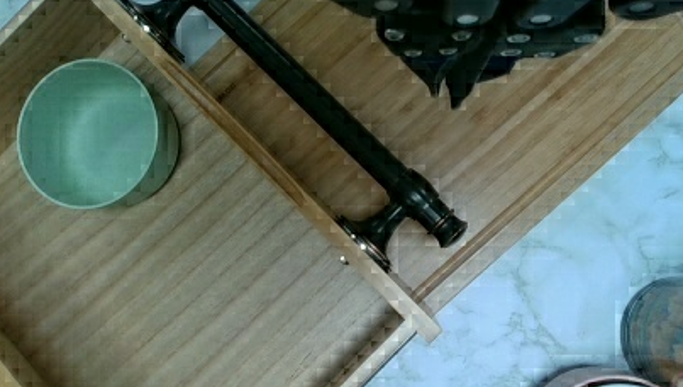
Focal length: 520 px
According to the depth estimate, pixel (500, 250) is 42cm from the camera.
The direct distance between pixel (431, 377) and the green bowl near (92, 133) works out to 34cm.
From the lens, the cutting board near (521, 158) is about 42cm away.
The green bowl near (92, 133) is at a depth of 44cm.
